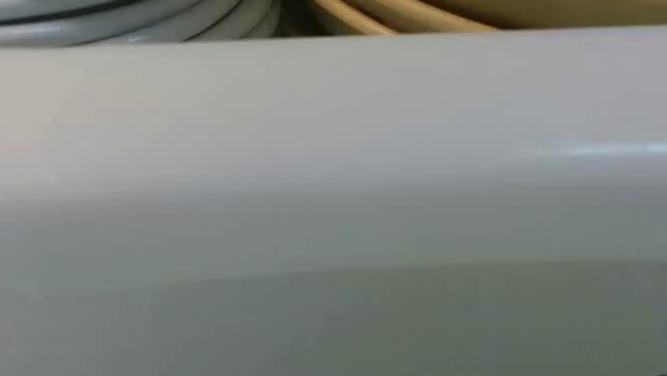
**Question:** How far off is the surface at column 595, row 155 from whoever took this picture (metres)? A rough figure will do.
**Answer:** about 0.14 m

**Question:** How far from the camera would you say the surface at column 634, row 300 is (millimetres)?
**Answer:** about 158 mm

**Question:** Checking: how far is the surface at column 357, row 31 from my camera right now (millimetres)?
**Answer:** about 247 mm

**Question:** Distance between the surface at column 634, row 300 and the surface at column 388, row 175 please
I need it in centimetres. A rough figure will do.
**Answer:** about 5 cm

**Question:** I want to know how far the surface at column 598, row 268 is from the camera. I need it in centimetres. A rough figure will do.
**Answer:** about 15 cm

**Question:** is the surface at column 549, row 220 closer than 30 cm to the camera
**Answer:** yes

